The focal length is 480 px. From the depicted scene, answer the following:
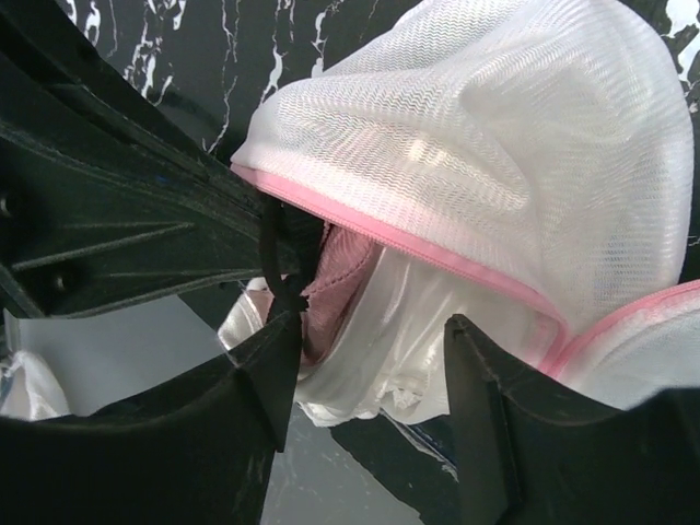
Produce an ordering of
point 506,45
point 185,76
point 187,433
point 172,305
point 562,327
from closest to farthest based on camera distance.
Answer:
point 187,433
point 506,45
point 562,327
point 185,76
point 172,305

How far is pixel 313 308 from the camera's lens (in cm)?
15.2

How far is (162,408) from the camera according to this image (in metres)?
0.077

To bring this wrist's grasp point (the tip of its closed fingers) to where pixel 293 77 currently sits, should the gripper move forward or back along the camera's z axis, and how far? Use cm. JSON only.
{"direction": "forward", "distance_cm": 13.9}

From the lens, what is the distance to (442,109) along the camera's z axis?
0.130 meters

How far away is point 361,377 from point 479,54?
4.22 inches

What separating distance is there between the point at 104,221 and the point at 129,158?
0.98 inches

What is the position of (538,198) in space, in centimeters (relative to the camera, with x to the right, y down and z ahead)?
(6.0, -2.0, 14.6)

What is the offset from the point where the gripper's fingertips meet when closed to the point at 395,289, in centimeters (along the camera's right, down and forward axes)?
(0.8, -1.1, 0.3)

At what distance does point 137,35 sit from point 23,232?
11.98 inches

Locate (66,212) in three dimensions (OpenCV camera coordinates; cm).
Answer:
(-8.0, -1.4, 14.1)

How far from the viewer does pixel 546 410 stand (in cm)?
6.9

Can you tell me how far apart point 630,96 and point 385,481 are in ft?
0.889

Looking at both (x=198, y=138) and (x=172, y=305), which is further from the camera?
(x=172, y=305)

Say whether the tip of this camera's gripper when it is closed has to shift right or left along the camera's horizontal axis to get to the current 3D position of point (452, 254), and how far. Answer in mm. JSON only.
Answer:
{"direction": "right", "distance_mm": 21}

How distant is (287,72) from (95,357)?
448 millimetres

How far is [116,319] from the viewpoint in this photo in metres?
0.520

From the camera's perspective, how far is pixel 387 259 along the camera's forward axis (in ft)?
0.489

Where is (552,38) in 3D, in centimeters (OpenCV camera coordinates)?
(6.0, -6.6, 13.4)

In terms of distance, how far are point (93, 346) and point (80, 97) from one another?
0.519 metres

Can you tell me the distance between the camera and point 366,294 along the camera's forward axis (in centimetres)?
15.1

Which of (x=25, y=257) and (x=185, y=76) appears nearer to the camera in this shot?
(x=25, y=257)

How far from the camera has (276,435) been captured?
0.114 meters

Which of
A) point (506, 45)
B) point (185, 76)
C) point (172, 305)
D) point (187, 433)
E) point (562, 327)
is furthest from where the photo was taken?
point (172, 305)

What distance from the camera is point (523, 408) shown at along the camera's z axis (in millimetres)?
69

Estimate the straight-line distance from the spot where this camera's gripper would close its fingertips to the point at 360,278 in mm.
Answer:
14

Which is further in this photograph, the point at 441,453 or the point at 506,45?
the point at 441,453
